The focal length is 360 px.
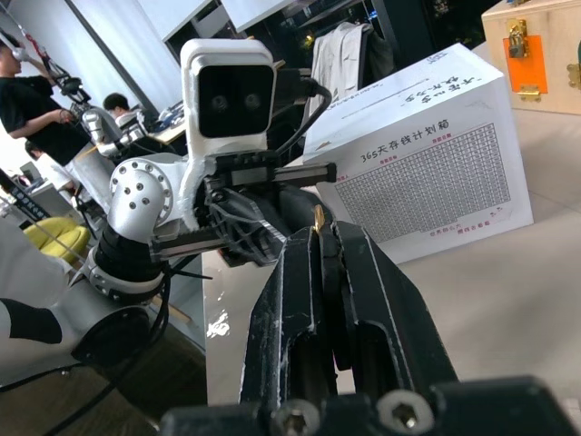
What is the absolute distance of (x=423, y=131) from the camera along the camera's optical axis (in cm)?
28.3

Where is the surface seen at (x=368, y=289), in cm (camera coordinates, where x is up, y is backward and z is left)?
(-1.3, -6.5, -1.5)

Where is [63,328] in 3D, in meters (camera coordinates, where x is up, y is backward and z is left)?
(-0.096, -0.306, 0.192)

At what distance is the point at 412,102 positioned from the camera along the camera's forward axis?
298 mm

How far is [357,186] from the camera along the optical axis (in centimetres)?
31.8

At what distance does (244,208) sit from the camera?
15.8cm

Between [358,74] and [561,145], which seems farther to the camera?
[358,74]

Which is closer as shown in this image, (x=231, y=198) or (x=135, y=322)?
(x=231, y=198)

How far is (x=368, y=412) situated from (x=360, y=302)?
1.9 cm

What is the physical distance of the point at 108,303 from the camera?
31.7cm

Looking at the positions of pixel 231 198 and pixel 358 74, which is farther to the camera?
pixel 358 74

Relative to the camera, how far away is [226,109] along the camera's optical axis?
0.609 ft

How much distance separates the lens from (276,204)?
186 millimetres

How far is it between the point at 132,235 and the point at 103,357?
12.9 cm

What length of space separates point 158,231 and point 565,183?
0.39m

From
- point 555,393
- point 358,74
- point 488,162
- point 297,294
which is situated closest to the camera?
point 297,294

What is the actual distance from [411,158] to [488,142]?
0.191 feet

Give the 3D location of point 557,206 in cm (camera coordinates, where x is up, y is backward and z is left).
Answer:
(1.1, -35.9, -27.6)

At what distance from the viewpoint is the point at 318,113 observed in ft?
0.83

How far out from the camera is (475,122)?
0.889 feet

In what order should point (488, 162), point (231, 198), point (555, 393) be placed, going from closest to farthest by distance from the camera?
point (231, 198) < point (555, 393) < point (488, 162)

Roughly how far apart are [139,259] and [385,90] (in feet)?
0.92

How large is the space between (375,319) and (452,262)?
332 mm
